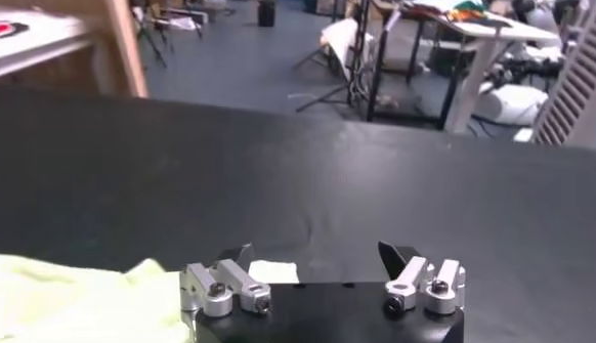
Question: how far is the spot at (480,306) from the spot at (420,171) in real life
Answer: 7 inches

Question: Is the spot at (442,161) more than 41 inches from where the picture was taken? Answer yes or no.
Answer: no

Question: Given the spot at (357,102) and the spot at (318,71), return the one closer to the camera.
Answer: the spot at (357,102)

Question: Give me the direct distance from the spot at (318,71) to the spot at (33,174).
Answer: 121 inches

